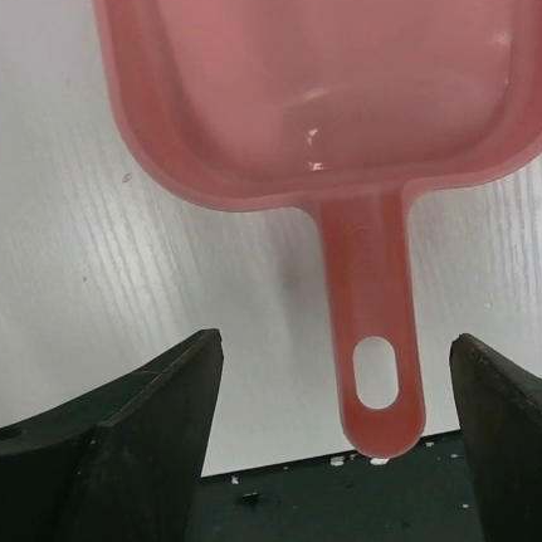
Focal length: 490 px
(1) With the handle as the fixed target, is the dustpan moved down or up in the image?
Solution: down
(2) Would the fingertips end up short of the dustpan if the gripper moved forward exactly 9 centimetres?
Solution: no
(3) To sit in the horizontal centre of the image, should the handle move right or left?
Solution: left
